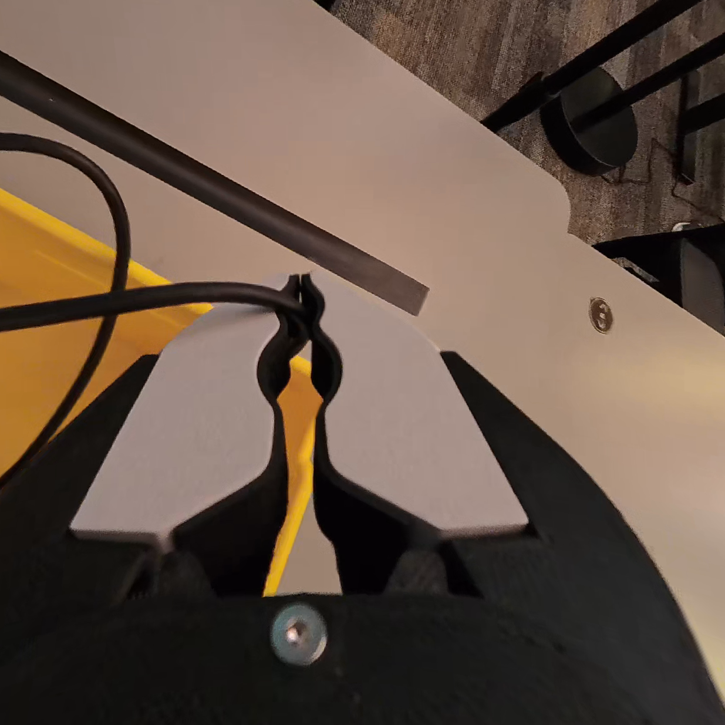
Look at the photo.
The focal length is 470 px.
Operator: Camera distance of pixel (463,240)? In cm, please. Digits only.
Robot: 36
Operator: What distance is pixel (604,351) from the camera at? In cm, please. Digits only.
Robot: 49
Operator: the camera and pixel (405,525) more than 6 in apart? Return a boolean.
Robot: false
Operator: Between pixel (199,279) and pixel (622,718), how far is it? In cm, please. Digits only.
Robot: 25
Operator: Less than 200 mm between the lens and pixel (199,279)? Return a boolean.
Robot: false
